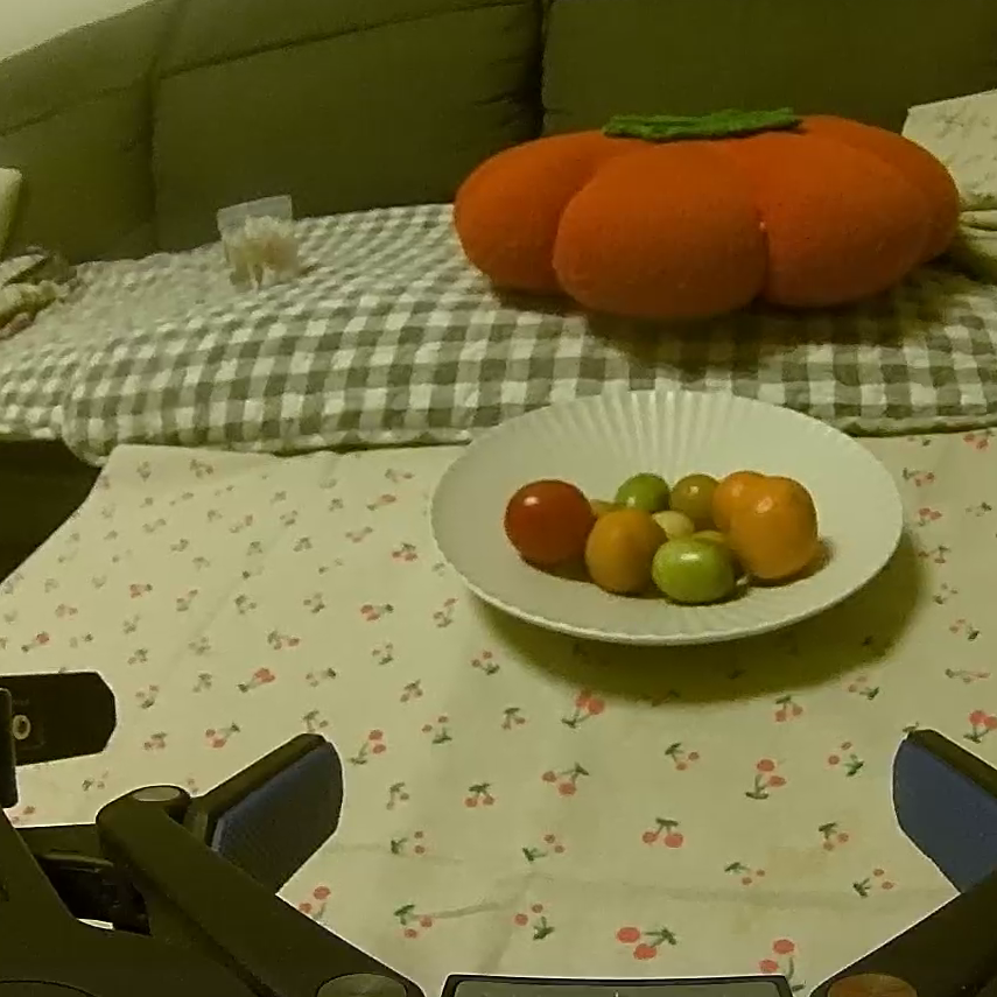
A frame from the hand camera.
Is the left half of the image free of the orange fruit near (x=770, y=522)?
Answer: Yes.
Once the photo is flipped left to right, which side of the frame holds the orange fruit near (x=770, y=522), left or right?
Answer: Left.
